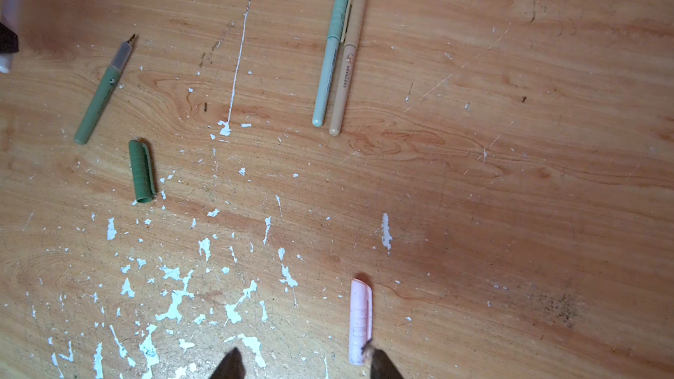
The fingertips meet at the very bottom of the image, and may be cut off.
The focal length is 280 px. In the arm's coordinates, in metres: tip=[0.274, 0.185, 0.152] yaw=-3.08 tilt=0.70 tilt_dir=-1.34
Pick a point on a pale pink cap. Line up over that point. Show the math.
Pale pink cap: at (361, 321)
Spot straight below the gripper: (327, 311)
Error right in the picture ~ 0.027 m
Error up in the picture ~ -0.006 m
Picture right, in the arm's axes = (cos(yaw), sin(yaw)) = (cos(-3.08), sin(-3.08)) = (-0.998, -0.062)
Picture up, in the arm's axes = (-sin(yaw), cos(yaw)) = (0.062, -0.998)
Move = error right * picture right + error up * picture up = 0.027 * (-0.998, -0.062) + (-0.006) * (0.062, -0.998) = (-0.027, 0.004) m
Goal = tip + move = (0.274, 0.185) + (-0.027, 0.004) = (0.247, 0.189) m
Distance to move = sqrt((-0.027)**2 + 0.004**2) = 0.027 m
Lined up to begin with (within 0.02 m)? 0.027 >= 0.02, so no
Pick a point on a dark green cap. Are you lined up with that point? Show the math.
Dark green cap: at (142, 172)
Spot straight below the gripper: (327, 311)
Error right in the picture ~ -0.170 m
Error up in the picture ~ 0.117 m
Picture right, in the arm's axes = (cos(yaw), sin(yaw)) = (cos(-3.08), sin(-3.08)) = (-0.998, -0.062)
Picture up, in the arm's axes = (-sin(yaw), cos(yaw)) = (0.062, -0.998)
Move = error right * picture right + error up * picture up = -0.170 * (-0.998, -0.062) + 0.117 * (0.062, -0.998) = (0.177, -0.106) m
Goal = tip + move = (0.274, 0.185) + (0.177, -0.106) = (0.451, 0.079) m
Distance to move = sqrt(0.177**2 + (-0.106)**2) = 0.206 m
Lined up (within 0.02 m)? 0.206 >= 0.02, so no
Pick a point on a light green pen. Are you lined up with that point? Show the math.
Light green pen: at (330, 54)
Spot straight below the gripper: (327, 311)
Error right in the picture ~ 0.009 m
Error up in the picture ~ 0.215 m
Picture right, in the arm's axes = (cos(yaw), sin(yaw)) = (cos(-3.08), sin(-3.08)) = (-0.998, -0.062)
Picture up, in the arm's axes = (-sin(yaw), cos(yaw)) = (0.062, -0.998)
Move = error right * picture right + error up * picture up = 0.009 * (-0.998, -0.062) + 0.215 * (0.062, -0.998) = (0.004, -0.215) m
Goal = tip + move = (0.274, 0.185) + (0.004, -0.215) = (0.278, -0.030) m
Distance to move = sqrt(0.004**2 + (-0.215)**2) = 0.215 m
Lined up (within 0.02 m)? 0.215 >= 0.02, so no
